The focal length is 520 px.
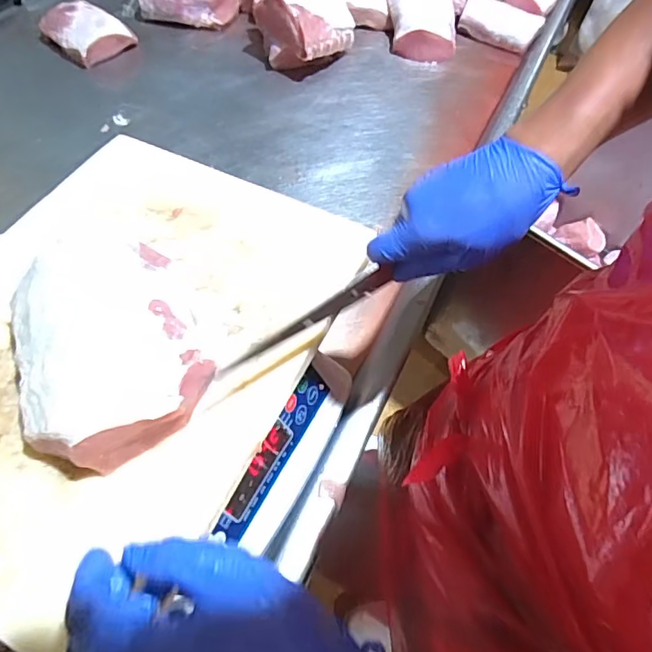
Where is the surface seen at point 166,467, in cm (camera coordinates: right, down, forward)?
(-11.0, 9.5, 38.6)

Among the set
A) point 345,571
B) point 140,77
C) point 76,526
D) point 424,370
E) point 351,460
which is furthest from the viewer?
point 424,370

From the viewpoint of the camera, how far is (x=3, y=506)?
1.219 ft

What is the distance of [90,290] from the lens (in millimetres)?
401

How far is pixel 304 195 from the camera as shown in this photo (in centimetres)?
75.8

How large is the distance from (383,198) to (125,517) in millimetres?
554

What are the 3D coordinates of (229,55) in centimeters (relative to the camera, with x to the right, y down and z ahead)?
(-18.5, -53.1, 96.2)

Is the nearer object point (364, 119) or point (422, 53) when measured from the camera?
point (364, 119)

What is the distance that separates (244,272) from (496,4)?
36.55 inches

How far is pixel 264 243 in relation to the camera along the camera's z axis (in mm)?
475

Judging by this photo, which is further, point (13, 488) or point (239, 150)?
point (239, 150)

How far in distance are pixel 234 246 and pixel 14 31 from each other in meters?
0.953

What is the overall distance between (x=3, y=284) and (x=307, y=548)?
0.352 metres

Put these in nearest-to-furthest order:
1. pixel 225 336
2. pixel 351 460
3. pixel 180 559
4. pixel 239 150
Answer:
pixel 180 559 → pixel 225 336 → pixel 351 460 → pixel 239 150

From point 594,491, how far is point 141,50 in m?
1.094

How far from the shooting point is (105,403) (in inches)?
14.01

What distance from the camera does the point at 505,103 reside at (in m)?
0.863

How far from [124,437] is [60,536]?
0.073 metres

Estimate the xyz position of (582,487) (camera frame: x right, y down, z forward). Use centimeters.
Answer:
(11.9, 7.2, 23.8)

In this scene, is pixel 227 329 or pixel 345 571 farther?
pixel 345 571

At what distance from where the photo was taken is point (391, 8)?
974 mm

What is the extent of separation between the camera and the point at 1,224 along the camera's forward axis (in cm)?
76.5

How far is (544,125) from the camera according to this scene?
33.3cm
